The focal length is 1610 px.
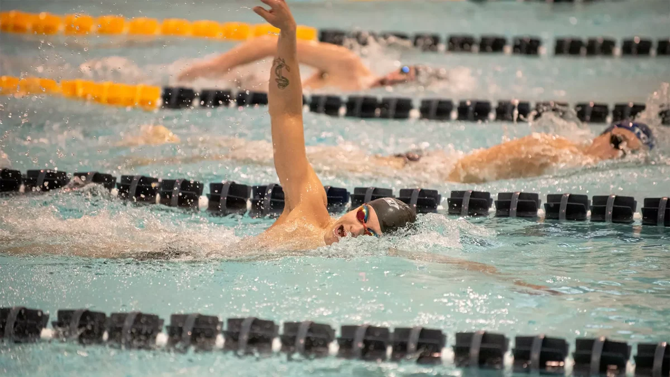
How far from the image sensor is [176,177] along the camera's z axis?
996cm

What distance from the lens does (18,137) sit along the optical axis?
1150cm

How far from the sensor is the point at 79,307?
609cm

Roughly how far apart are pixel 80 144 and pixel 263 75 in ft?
13.4

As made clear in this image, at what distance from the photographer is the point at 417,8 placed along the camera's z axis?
2070cm

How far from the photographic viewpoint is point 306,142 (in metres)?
11.9

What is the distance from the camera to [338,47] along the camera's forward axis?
1416 centimetres

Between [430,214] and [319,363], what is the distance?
7.86 ft

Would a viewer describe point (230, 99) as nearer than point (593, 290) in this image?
No

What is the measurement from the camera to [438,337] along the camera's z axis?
5.55 metres

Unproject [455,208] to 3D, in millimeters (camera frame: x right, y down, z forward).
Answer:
(670, 111, 8922)

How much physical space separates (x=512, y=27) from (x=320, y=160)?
895 cm

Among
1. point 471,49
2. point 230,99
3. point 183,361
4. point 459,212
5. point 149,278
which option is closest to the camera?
point 183,361

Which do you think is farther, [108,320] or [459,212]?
[459,212]

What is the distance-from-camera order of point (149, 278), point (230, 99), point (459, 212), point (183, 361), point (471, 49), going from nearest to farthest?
1. point (183, 361)
2. point (149, 278)
3. point (459, 212)
4. point (230, 99)
5. point (471, 49)

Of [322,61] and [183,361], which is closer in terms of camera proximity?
[183,361]

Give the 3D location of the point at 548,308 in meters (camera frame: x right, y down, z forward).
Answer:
(0.80, 0.45, 6.06)

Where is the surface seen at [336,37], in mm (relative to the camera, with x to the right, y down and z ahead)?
(21, -1635, 17391)

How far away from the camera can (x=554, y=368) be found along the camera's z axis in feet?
17.6

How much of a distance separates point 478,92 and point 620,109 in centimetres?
211

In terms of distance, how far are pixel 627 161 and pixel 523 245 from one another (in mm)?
2589

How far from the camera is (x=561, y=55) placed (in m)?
16.7

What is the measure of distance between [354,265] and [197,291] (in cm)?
75
